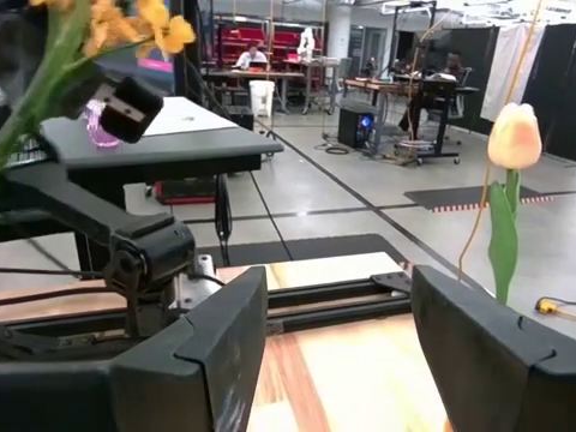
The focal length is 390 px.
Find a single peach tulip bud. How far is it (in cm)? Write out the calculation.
Location: (514, 135)
Edges: (514, 103), (514, 169)
Span in pixels = 169 - 103 = 66 px
Actual span: about 4.4 cm
Depth = focal length * actual span / span in pixels = 390 * 4.4 / 66 = 26.0 cm
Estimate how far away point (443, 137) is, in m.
4.718
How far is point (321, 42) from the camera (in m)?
5.474
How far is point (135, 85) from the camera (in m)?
0.362
